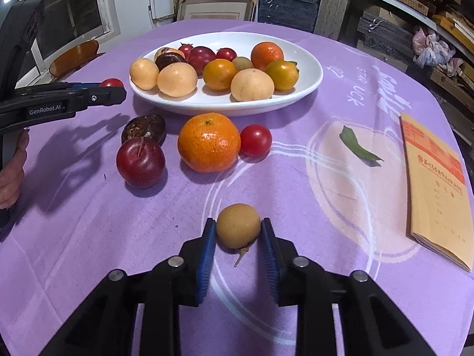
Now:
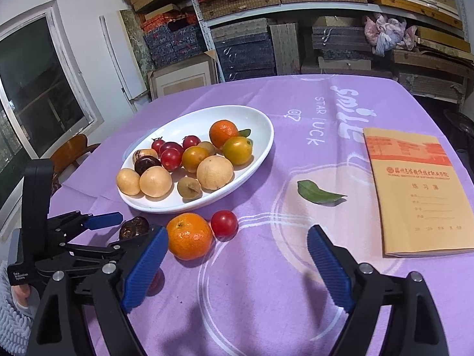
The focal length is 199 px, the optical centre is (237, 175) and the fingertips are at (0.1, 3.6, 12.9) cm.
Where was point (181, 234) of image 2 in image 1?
[206, 133]
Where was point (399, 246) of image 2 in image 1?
[422, 230]
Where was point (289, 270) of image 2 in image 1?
[319, 216]
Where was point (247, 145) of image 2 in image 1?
[295, 72]
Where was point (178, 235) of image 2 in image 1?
[203, 134]
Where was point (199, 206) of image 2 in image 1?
[230, 113]
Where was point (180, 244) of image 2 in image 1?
[202, 145]
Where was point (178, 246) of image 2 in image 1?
[198, 146]
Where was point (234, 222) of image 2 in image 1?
[268, 142]
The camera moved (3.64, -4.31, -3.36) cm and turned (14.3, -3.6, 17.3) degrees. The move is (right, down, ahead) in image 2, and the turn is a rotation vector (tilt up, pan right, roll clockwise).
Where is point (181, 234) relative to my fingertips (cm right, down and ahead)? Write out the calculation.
Match in image 1: (206, 133)
Lens distortion: too large to triangulate
Depth by eye: about 17.0 cm
Right of the camera: about -5.1 cm
Down from the camera: about 5.4 cm
Offset = (right, down, depth) - fingertips = (-5.1, 5.4, 17.0) - (0.1, 3.6, 12.9) = (-5.2, 1.8, 4.1) cm
Is that point where the fingertips would close? no
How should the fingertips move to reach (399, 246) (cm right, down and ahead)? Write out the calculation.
Match in image 1: (422, 230)
Lens distortion: too large to triangulate
Depth by eye: about 12.8 cm
Right of the camera: about 15.0 cm
Down from the camera: about 6.6 cm
Offset = (right, down, depth) - fingertips = (15.0, 6.6, 12.8) - (0.1, 3.6, 12.9) = (14.9, 3.0, -0.1) cm
Is that point where the fingertips would close? no
